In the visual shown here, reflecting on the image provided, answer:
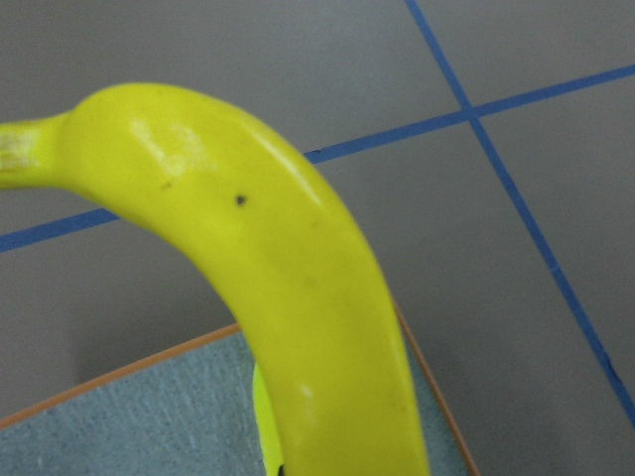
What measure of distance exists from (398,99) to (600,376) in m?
0.25

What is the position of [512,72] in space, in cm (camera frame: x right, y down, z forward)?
(16.6, -14.2, 39.1)

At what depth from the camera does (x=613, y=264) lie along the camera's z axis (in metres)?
0.36

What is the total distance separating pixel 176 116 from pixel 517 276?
277mm

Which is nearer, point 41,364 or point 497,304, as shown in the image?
point 41,364

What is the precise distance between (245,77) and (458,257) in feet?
0.66

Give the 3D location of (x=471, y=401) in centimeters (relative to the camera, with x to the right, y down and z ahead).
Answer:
(10.1, 10.6, 30.1)

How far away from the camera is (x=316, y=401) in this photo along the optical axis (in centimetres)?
14.3

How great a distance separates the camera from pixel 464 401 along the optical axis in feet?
0.98

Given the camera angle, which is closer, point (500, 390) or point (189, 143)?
point (189, 143)

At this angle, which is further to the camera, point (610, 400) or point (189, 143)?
point (610, 400)

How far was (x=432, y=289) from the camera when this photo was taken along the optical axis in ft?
1.04

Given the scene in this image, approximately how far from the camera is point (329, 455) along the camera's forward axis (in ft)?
0.47

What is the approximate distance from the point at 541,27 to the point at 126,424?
1.474 ft

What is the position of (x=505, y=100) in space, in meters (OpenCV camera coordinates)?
(0.155, -0.115, 0.381)

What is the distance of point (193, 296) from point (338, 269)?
164 mm

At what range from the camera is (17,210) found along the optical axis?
27.7cm

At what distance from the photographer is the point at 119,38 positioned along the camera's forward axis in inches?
12.75

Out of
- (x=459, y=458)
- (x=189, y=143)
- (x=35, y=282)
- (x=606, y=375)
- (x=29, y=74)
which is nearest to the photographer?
(x=189, y=143)

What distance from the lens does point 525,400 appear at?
309 millimetres

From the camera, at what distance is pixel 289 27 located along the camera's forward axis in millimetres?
357

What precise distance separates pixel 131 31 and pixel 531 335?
1.168ft

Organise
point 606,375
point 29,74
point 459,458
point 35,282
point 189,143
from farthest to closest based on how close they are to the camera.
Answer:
point 606,375, point 29,74, point 35,282, point 459,458, point 189,143
